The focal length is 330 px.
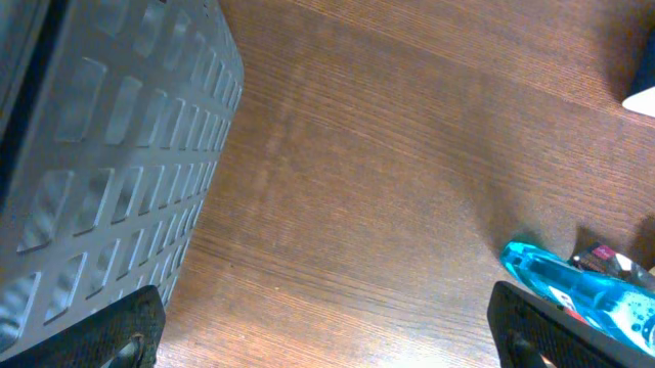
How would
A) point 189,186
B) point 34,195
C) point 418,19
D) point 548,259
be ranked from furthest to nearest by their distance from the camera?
point 418,19 > point 548,259 > point 189,186 > point 34,195

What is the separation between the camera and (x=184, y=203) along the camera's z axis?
0.257 metres

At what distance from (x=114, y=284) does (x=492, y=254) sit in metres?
0.327

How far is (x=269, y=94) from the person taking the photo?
335 mm

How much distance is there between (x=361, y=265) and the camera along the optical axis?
1.124 feet

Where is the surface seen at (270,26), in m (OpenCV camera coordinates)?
(-0.058, -0.159, 0.331)

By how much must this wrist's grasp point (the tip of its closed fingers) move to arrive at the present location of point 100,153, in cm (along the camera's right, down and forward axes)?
(-8.3, -4.5, 2.6)

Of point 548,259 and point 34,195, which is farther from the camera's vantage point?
point 548,259

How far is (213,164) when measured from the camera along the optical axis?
31.7 centimetres

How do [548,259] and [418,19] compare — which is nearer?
[548,259]

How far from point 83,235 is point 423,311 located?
1.020 ft

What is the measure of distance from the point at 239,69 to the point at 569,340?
11.89 inches

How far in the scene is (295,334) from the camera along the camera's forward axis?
348 mm

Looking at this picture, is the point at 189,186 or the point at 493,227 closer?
the point at 189,186

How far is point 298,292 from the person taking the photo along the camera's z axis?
345 millimetres

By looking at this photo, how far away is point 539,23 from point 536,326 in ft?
1.170

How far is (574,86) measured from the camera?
329 millimetres

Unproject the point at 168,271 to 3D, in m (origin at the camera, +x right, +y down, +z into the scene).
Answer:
(-0.135, 0.073, 0.277)

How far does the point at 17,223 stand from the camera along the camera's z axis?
9.2cm

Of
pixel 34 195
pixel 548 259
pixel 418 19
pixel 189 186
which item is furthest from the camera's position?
pixel 418 19

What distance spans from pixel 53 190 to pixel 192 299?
27.8cm

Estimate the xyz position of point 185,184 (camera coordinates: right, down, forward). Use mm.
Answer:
(-105, 0, 243)

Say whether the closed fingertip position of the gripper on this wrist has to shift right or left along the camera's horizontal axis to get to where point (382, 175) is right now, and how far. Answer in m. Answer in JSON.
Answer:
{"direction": "right", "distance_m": 0.055}

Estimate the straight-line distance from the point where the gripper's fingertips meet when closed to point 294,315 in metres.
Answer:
0.274

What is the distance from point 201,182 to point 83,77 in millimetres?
197

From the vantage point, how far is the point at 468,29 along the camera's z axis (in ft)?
1.076

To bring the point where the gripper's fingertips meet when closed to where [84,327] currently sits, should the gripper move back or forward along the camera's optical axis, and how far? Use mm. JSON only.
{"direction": "back", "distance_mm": 27}
